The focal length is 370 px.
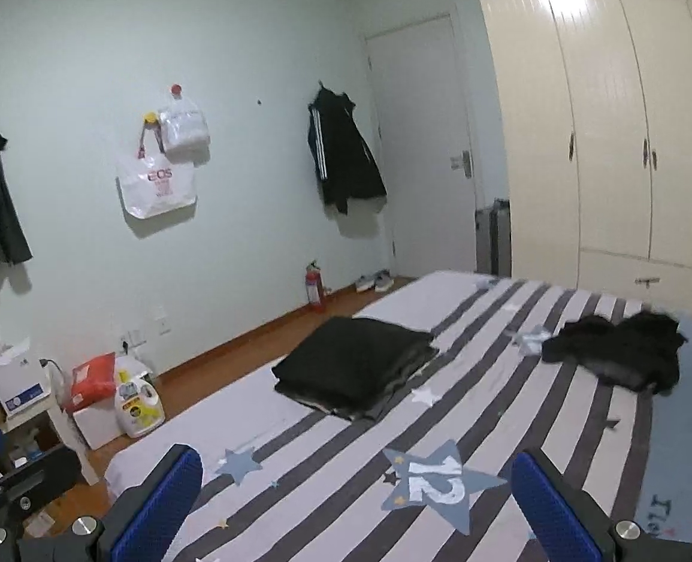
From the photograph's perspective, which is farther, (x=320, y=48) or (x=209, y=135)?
(x=320, y=48)

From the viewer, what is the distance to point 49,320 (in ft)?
4.593

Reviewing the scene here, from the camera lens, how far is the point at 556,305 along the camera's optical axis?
108.7 centimetres

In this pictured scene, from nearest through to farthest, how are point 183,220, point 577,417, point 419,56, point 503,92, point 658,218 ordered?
1. point 577,417
2. point 658,218
3. point 503,92
4. point 183,220
5. point 419,56

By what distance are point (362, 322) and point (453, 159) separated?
2132 mm

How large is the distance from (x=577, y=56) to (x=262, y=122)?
6.336 feet

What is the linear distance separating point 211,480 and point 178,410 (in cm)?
124.6

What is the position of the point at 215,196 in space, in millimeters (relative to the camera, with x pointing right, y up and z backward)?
(-780, 523, -2084)

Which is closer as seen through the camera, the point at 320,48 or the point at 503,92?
the point at 503,92

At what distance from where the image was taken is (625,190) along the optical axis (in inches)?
54.89

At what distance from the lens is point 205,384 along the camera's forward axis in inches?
72.55

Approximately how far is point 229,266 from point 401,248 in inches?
61.63

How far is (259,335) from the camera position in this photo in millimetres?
2371

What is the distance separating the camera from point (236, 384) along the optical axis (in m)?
0.896

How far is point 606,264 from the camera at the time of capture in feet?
5.123

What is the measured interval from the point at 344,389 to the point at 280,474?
219mm

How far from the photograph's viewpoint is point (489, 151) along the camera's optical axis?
239.7 centimetres

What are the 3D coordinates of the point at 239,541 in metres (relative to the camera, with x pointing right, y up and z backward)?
(-0.163, -0.378, -0.427)

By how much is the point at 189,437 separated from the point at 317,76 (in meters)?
2.663

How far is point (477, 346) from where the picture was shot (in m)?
0.913

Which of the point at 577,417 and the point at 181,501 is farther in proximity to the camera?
the point at 577,417

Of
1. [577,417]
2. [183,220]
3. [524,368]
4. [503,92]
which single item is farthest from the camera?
[183,220]

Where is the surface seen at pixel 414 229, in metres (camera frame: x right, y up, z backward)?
(0.572, 0.442, -3.036)
